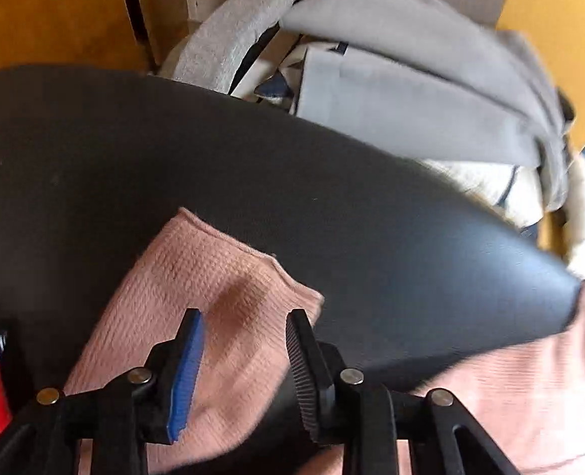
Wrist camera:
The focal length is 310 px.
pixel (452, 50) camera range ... 385 millimeters
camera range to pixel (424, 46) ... 386 millimeters
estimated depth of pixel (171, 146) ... 228 millimeters
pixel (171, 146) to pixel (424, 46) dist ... 414 millimeters
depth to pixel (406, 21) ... 390 millimeters
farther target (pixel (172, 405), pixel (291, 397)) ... pixel (291, 397)
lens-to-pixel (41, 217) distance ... 190 millimeters
